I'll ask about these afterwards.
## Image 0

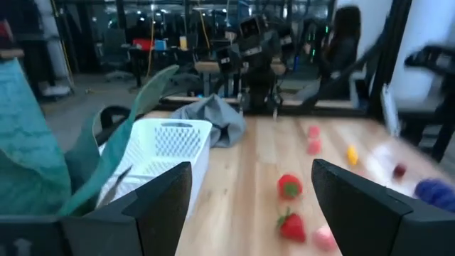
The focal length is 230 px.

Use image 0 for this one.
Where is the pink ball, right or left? right
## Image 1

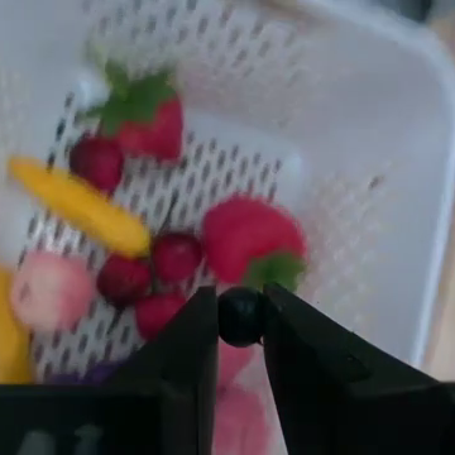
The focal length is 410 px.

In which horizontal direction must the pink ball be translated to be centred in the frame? right
